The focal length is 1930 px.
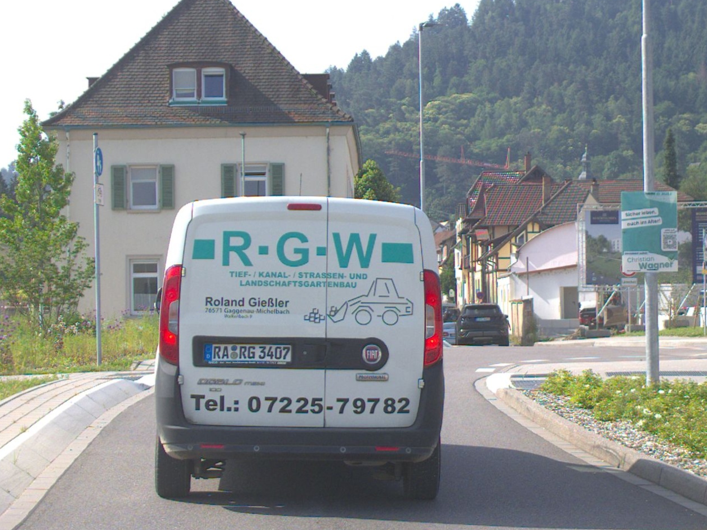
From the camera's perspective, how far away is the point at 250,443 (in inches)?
430

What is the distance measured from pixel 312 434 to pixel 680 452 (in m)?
4.34

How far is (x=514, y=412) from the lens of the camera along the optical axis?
18.5 metres

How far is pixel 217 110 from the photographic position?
2916 inches

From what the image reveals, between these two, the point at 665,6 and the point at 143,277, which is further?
the point at 143,277

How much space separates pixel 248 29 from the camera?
76.5 m

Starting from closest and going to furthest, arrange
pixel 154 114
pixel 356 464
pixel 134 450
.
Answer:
pixel 356 464 < pixel 134 450 < pixel 154 114

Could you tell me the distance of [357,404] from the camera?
1108 centimetres

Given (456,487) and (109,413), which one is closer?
(456,487)

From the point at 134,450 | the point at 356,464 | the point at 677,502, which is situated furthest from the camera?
the point at 134,450

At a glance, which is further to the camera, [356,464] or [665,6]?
[665,6]

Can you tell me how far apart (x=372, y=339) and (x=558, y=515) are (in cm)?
156

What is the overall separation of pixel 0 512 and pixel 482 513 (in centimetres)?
276

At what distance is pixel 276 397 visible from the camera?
10998 millimetres

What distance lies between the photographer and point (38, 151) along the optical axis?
49.2 m

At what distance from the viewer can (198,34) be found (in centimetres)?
7637

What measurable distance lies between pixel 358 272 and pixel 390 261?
20 centimetres

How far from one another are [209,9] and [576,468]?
6477cm

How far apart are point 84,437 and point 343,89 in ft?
198

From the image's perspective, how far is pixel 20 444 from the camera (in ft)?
44.1

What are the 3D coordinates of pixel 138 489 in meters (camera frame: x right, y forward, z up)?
(-1.31, 11.81, -1.37)

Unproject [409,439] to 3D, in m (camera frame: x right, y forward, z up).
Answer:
(0.32, 10.95, -0.98)

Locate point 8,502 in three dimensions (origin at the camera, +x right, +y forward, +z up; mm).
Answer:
(-1977, 11090, -1352)
